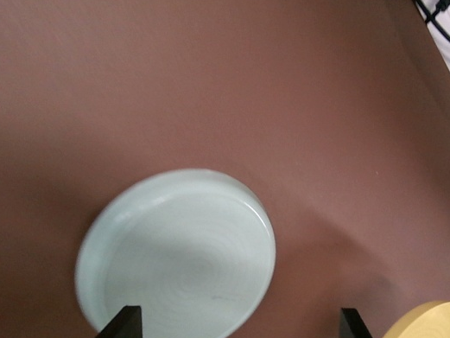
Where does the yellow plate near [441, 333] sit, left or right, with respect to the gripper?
right
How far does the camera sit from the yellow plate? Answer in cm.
43.7 centimeters
